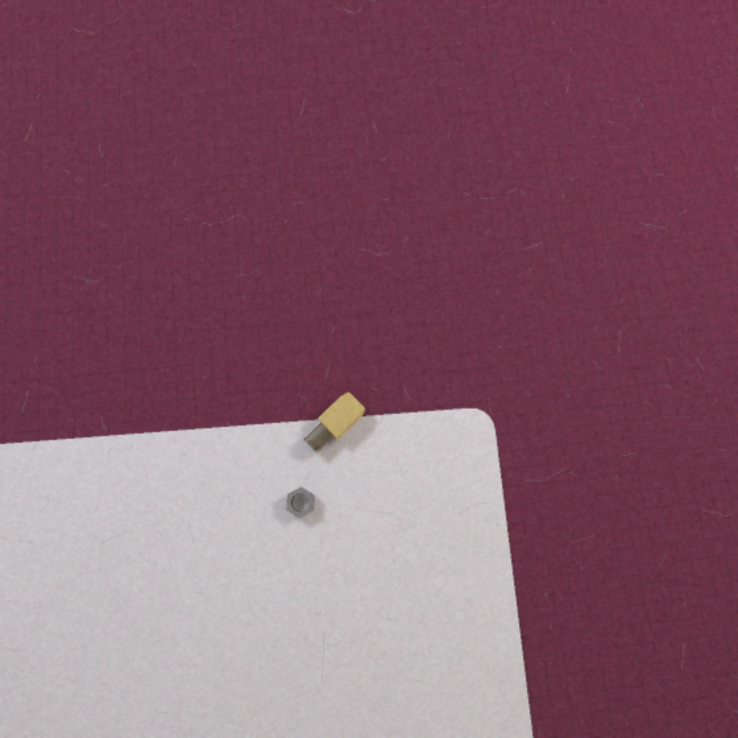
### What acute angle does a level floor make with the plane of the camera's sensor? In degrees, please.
12

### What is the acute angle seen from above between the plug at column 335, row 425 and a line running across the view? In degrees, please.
45

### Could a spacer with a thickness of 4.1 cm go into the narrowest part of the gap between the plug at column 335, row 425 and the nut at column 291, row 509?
No

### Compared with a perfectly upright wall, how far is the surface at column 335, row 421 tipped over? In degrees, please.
90

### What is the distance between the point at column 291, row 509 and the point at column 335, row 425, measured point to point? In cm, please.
5.6

